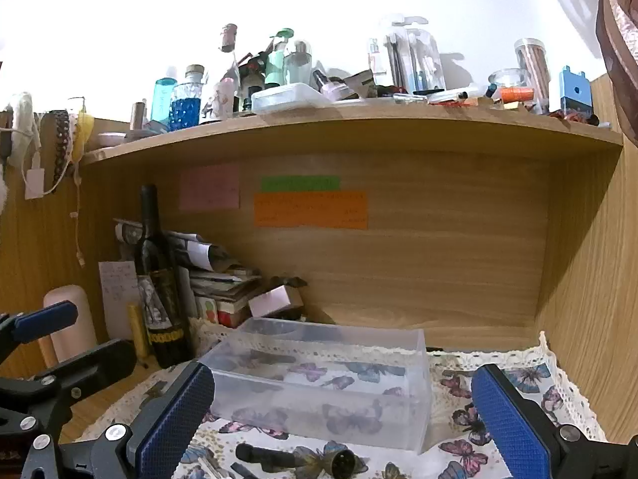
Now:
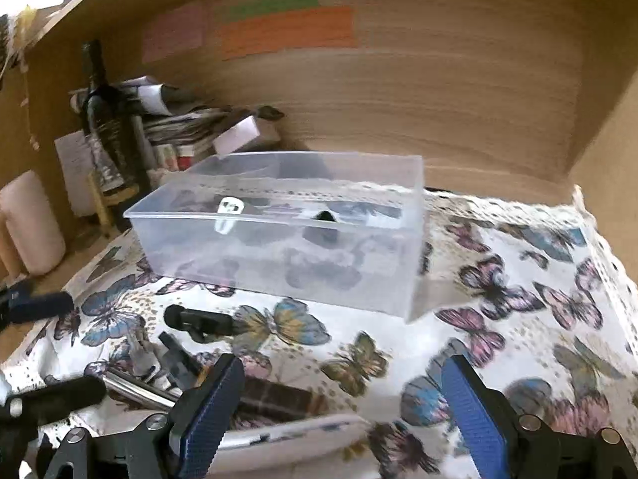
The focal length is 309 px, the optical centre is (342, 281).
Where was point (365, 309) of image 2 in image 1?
[389, 447]
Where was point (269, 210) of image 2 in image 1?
[300, 369]
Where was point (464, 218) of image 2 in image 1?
[454, 371]
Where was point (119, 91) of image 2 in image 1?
[168, 239]
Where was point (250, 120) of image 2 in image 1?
[282, 289]
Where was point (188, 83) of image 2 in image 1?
[223, 239]
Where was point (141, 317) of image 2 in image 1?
[208, 449]
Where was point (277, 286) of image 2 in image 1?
[321, 433]
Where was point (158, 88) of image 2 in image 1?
[206, 247]
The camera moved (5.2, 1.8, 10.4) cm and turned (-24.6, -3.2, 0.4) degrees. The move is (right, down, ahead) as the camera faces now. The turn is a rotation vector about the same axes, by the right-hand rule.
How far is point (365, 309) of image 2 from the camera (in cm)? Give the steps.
In image 1: (389, 447)
Lens distortion: too large to triangulate
Depth by eye ~ 23.3 cm
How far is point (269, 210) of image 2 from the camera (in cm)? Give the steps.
In image 1: (300, 369)
Lens distortion: small
Without the rotation = (300, 369) rotated by (24.6, 3.2, -0.4) degrees = (319, 234)
Disparity in x = 319 - 269 = 50 px
Pixels from centre = 319 - 342 = -23 px
Depth = (focal length * move right - pixels from centre * move ahead) / disparity = (309 * 5.2 - (-23) * 10.4) / 50 = (1606.8 - (-239.2)) / 50 = 1846 / 50 = 36.9 cm
